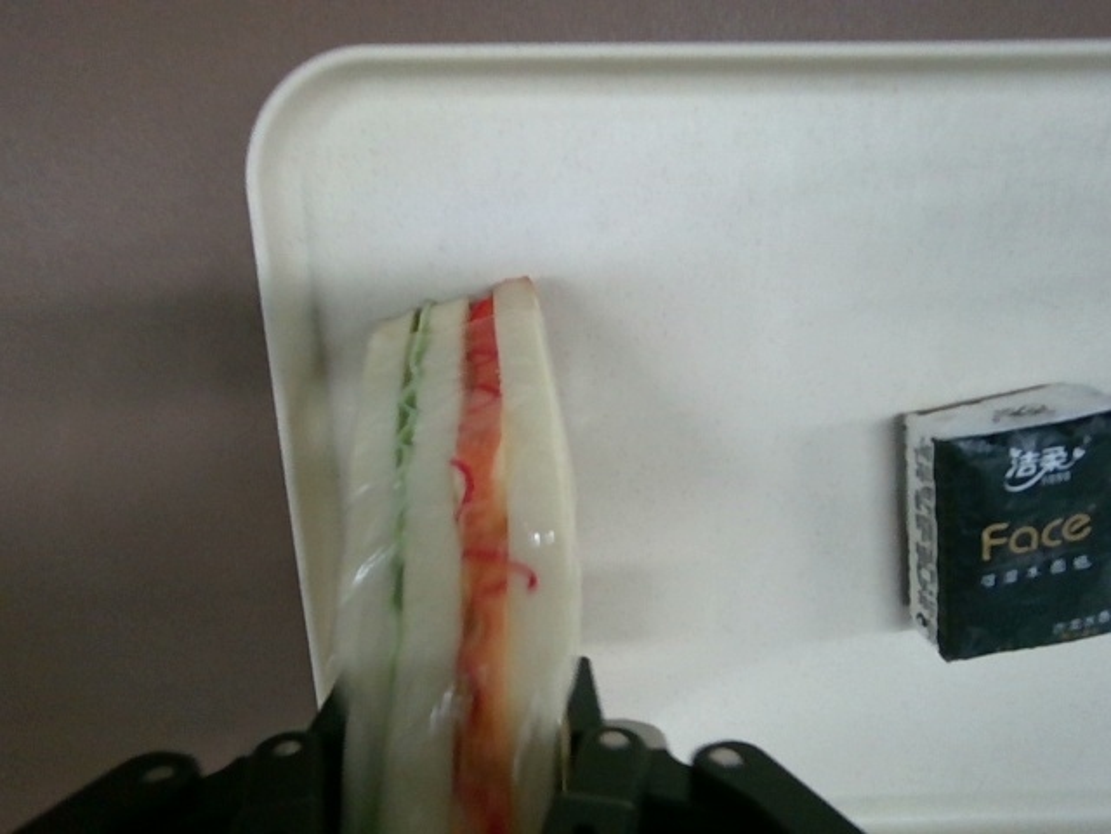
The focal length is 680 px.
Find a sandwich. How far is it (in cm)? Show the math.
Pixel: (459, 574)
Edge pixels: (344, 556), (577, 556)
Apparent size = 577 - 344 = 233 px
True size: about 4.4 cm
Distance = focal length * true size / apparent size = 680 * 4.4 / 233 = 12.8 cm
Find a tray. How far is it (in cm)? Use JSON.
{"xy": [728, 226], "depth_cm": 19.1}
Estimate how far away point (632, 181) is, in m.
0.188
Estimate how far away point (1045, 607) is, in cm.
19.2
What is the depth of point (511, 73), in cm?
17.9
